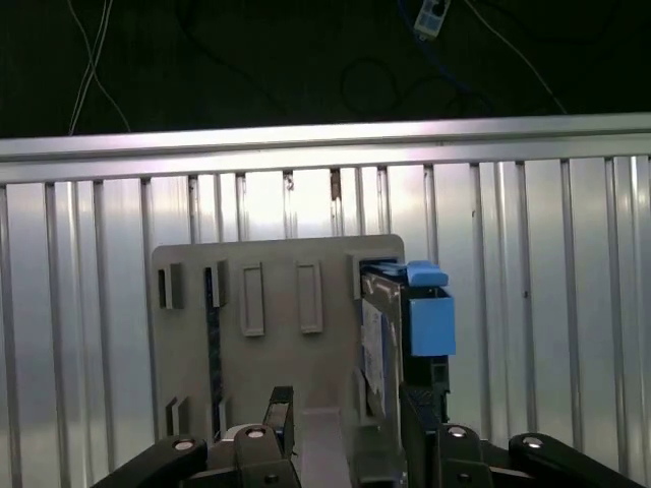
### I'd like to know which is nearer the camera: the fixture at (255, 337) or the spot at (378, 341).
the spot at (378, 341)

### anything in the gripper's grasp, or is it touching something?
It doesn't seem to be grasping anything, though its right finger is right by the module with the blue end and may be touching it.

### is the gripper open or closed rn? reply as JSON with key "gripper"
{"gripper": "open"}

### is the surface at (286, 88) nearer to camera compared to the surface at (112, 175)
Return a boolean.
false

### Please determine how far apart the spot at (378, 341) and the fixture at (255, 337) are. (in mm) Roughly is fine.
approx. 129 mm

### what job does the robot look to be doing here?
It seems to be putting a flat module with a blue end into the grey slotted holder, or taking it out.

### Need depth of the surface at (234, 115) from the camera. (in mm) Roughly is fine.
approx. 1180 mm

